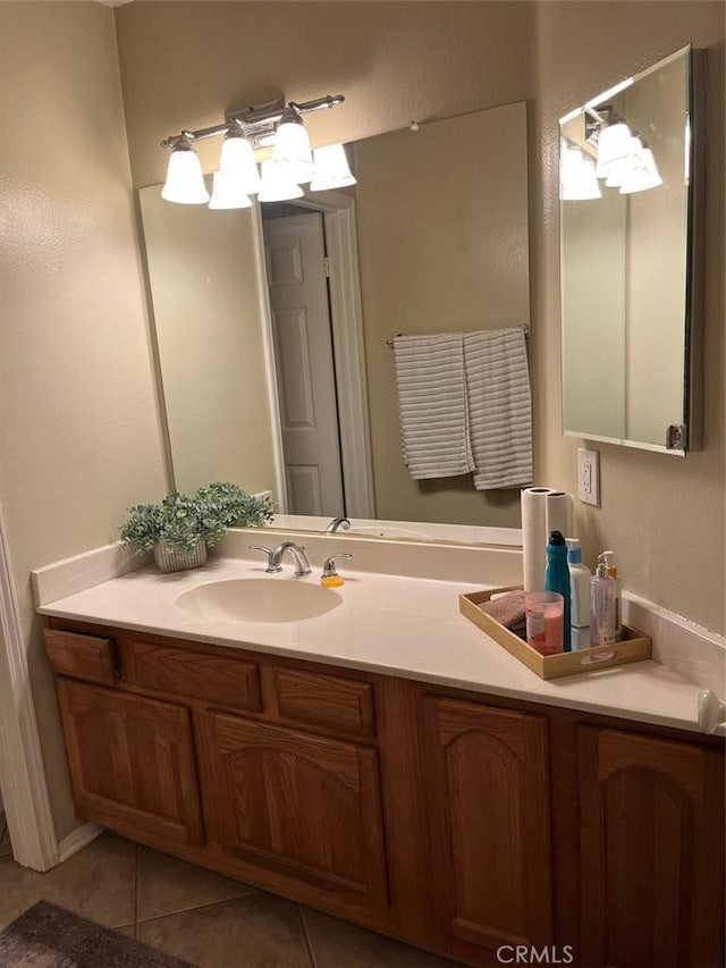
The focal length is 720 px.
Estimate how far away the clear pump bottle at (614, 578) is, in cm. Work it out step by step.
Edges: (602, 552), (620, 633)
Physical size ≈ 16.7 cm
Apparent size = √((620 − 602)² + (633 − 552)²) = 83 px
Distance = focal length × physical size ÷ apparent size = 720 × 16.7 ÷ 83 = 144.9 cm
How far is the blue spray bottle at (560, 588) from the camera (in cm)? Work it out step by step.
Edges: (557, 530), (563, 650)
Physical size ≈ 24.9 cm
Apparent size = √((563 − 557)² + (650 − 530)²) = 120 px
Distance = focal length × physical size ÷ apparent size = 720 × 24.9 ÷ 120 = 149.4 cm
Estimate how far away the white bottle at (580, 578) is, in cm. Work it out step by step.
Edges: (576, 538), (582, 629)
Physical size ≈ 19.1 cm
Apparent size = √((582 − 576)² + (629 − 538)²) = 91 px
Distance = focal length × physical size ÷ apparent size = 720 × 19.1 ÷ 91 = 151.1 cm
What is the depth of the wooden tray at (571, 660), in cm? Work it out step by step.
Edges: (462, 594), (647, 660)
Physical size ≈ 38.5 cm
Apparent size = √((647 − 462)² + (660 − 594)²) = 196 px
Distance = focal length × physical size ÷ apparent size = 720 × 38.5 ÷ 196 = 141.4 cm
